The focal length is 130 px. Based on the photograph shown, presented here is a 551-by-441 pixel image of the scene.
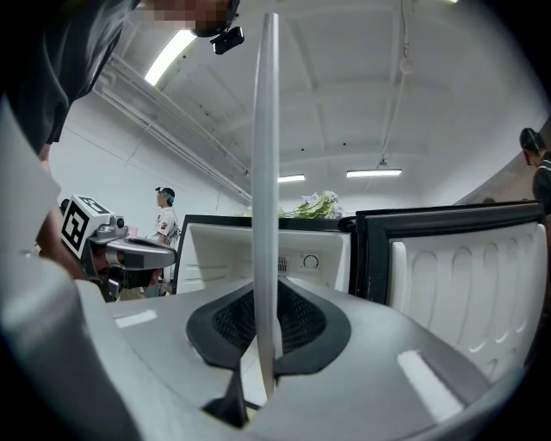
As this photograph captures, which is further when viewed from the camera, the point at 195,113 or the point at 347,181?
the point at 347,181

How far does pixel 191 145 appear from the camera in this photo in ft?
9.027

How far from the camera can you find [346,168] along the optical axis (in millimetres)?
3773

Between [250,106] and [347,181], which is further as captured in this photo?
[347,181]

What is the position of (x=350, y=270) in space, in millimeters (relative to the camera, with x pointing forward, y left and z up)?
(176, -117, -81)

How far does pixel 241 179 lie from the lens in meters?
4.502

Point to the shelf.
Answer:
(266,198)

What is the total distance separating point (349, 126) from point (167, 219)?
4.067 metres

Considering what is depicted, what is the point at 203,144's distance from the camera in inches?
120.60

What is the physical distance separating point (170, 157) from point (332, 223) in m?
3.830

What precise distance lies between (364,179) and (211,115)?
200.05 inches

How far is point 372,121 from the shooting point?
7.197 ft

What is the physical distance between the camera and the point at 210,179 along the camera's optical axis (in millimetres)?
3676

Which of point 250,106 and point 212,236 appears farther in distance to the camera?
point 250,106

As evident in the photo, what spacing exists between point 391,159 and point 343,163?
1.459 m

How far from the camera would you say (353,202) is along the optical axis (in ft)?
13.508

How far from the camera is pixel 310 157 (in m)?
3.805

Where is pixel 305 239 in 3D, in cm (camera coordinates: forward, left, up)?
(22.8, -5.4, -3.7)
